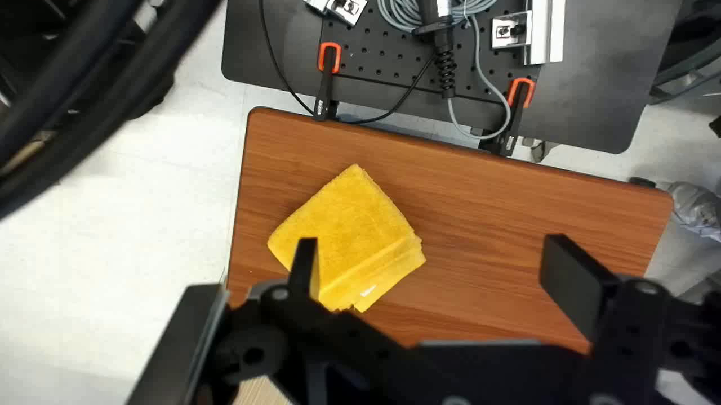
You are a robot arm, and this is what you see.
From this vantage point, how far off is the table at pixel column 495, row 225 in inches? 22.8
How far is the point at column 384, row 218 from me, looking through this camera in inches? 22.0
Figure out whether the point at column 142, row 314 or the towel at pixel column 352, row 230 is nearer the camera. towel at pixel column 352, row 230
Find the distance between the table at pixel column 495, row 225 and the towel at pixel column 352, row 230. In inches, please. 7.9
which is nearer, the point at column 411, row 113 or the point at column 192, row 272 point at column 411, row 113
Distance of the point at column 108, row 298 from camera < 20 inches? Yes or no? no
